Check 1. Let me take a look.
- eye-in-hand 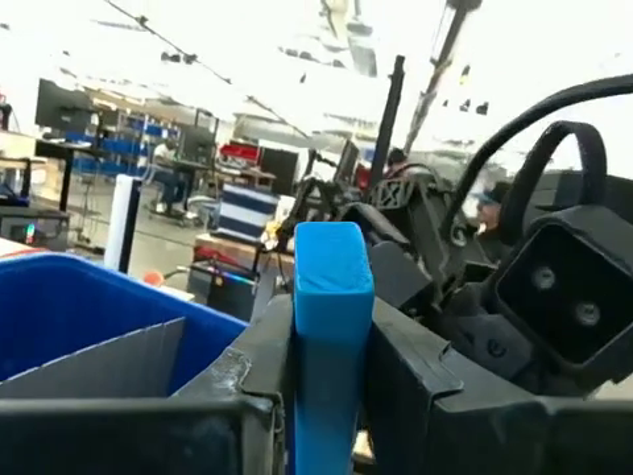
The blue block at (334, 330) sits 3.4 inches from the camera.
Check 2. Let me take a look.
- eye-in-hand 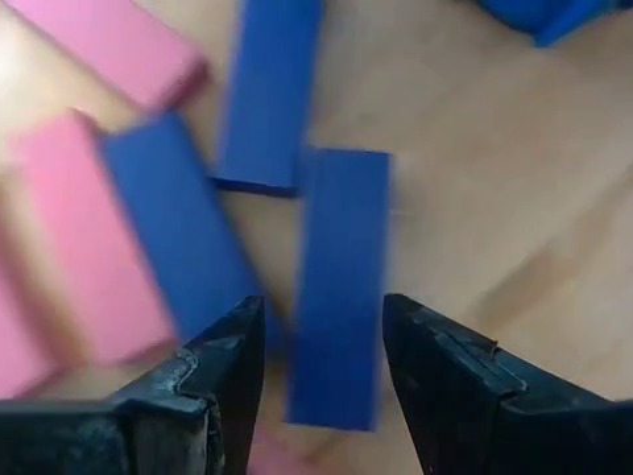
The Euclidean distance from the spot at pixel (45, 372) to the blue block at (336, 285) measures 3.1 inches.
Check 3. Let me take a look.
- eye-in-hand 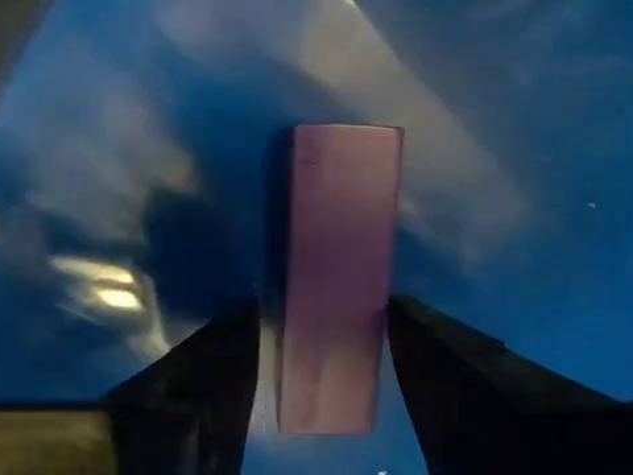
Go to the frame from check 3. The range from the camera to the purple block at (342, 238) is 3.8 inches.
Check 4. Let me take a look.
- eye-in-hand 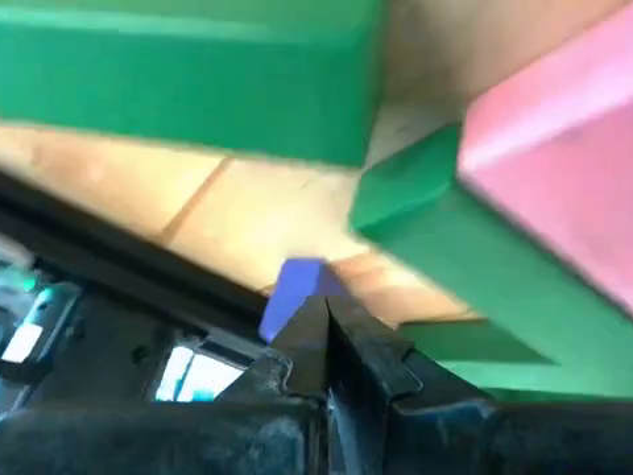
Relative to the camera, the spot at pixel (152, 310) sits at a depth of 5.5 inches.
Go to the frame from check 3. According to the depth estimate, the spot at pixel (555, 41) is 4.3 inches from the camera.
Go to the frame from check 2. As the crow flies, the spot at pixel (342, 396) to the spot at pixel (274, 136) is 2.8 inches.
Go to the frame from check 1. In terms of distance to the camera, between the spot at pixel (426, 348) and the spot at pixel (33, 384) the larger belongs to the spot at pixel (33, 384).
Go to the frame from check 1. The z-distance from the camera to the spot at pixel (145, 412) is 1.3 inches.
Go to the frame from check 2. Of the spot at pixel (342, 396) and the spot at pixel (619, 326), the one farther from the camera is the spot at pixel (619, 326).
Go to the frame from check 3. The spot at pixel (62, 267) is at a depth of 3.8 inches.
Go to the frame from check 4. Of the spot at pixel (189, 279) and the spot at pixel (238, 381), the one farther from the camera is the spot at pixel (189, 279).
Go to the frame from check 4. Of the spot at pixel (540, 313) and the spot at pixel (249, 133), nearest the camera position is the spot at pixel (249, 133).
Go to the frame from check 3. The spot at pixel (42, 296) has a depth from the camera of 3.8 inches.
